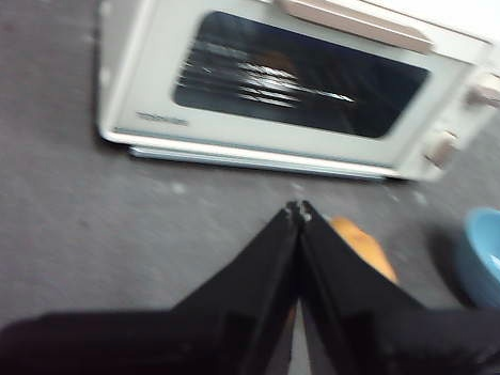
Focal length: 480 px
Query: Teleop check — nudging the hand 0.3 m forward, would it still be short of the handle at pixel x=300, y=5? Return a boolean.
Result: False
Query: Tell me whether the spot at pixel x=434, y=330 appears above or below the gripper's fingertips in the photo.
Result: Below
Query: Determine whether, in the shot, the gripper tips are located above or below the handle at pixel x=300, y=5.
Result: Below
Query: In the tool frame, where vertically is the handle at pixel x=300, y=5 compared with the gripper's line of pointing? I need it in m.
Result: up: 0.029
